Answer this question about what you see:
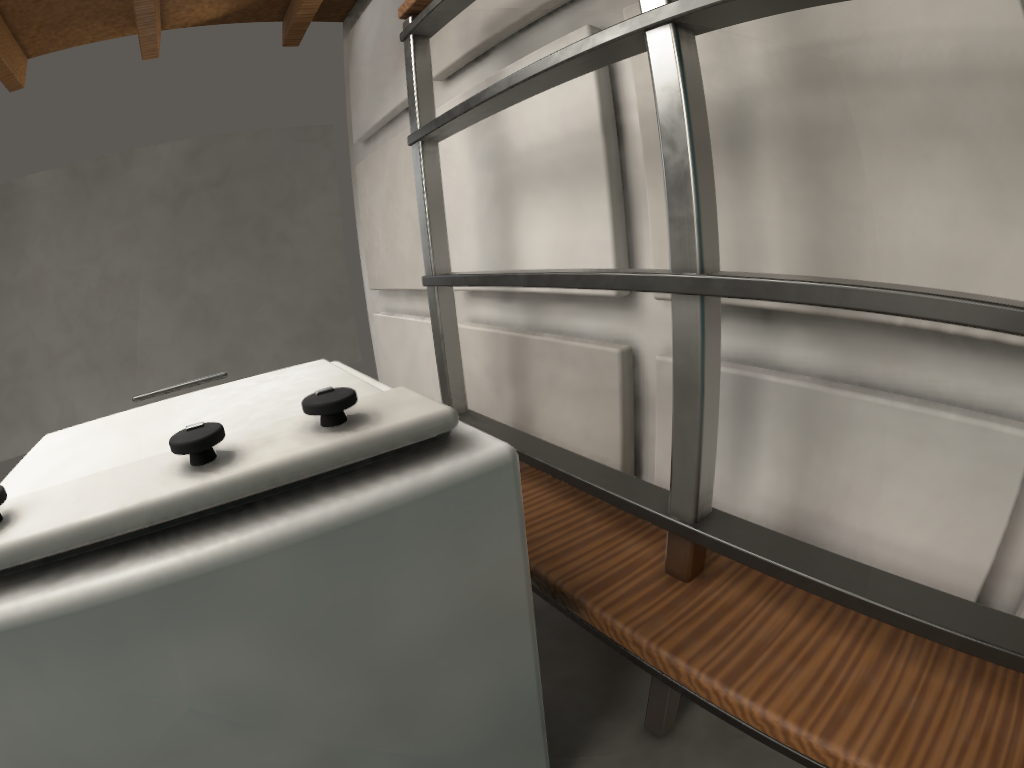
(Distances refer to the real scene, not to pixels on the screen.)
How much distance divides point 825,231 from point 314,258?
5.314 meters

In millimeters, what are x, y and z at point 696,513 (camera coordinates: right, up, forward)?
(300, -211, 720)

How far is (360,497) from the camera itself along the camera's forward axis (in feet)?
1.566

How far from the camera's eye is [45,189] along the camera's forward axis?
2962mm

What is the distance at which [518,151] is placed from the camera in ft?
3.881

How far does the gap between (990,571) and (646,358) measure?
2.935 ft

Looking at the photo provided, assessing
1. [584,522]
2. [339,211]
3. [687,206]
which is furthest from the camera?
[339,211]

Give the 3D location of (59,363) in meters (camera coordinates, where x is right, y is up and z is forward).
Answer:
(-4.753, 0.215, 3.424)

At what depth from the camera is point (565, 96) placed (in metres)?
0.994

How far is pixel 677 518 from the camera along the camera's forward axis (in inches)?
29.45

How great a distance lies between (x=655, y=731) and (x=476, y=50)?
77.02 inches

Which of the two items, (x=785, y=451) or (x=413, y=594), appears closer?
(x=413, y=594)

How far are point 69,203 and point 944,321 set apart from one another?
19.858 ft

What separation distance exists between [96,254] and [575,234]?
516.1cm

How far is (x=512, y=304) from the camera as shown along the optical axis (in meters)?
1.482

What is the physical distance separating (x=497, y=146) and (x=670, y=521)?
1.078 metres

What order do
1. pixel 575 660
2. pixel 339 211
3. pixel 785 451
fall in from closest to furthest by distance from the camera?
pixel 785 451 < pixel 575 660 < pixel 339 211

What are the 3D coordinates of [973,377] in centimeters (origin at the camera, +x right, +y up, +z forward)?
(73.3, 1.0, 50.8)

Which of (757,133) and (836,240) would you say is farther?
(757,133)

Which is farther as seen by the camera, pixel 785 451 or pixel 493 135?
pixel 493 135

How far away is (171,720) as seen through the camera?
0.348 meters

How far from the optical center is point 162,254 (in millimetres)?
3970

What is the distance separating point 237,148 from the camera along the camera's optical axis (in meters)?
4.201
